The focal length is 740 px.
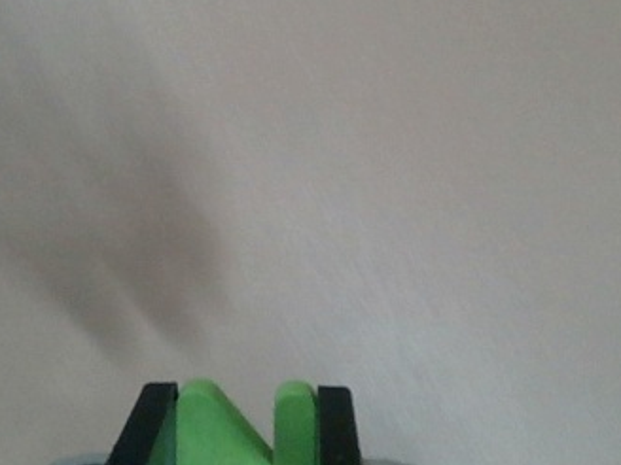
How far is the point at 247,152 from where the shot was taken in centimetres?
20.3

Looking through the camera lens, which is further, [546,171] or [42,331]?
[546,171]

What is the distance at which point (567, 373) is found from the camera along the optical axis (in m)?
0.241

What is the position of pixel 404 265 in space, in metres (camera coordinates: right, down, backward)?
(0.028, 0.009, -0.221)

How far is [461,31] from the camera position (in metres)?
0.211

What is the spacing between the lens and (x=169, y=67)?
0.194 metres

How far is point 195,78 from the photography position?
19.6 centimetres

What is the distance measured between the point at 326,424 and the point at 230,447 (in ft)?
0.077

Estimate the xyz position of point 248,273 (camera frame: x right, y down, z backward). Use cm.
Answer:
(-1.8, 1.1, -21.0)

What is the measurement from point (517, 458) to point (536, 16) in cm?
13.9

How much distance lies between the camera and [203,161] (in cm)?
20.1

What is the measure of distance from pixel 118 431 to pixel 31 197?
2.78 inches

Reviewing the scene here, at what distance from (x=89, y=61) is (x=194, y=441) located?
0.329 ft

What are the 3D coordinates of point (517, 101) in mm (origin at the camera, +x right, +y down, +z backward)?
(62, -40, -219)

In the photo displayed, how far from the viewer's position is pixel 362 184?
0.698 ft

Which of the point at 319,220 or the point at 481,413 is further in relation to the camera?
the point at 481,413

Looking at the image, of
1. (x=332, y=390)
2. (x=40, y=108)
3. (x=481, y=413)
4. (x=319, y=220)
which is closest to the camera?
(x=332, y=390)

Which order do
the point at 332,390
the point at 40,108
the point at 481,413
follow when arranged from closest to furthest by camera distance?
the point at 332,390 < the point at 40,108 < the point at 481,413

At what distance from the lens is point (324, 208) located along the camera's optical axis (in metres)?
0.211

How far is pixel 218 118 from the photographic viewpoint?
199 mm

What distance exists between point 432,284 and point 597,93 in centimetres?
7.8

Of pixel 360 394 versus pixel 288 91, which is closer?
pixel 288 91
